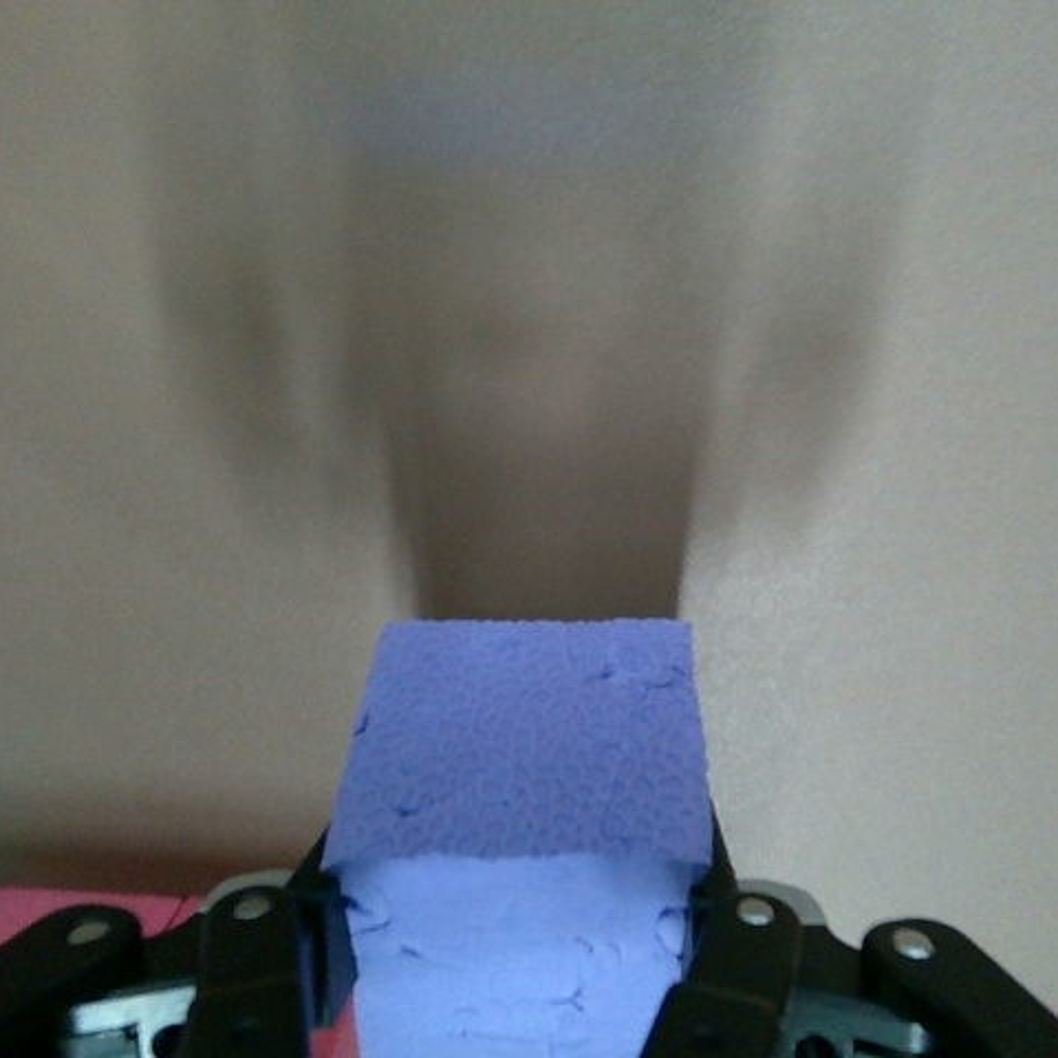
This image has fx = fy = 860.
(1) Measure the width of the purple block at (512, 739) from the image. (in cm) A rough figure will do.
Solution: 6 cm
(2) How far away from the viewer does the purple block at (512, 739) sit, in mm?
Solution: 136 mm
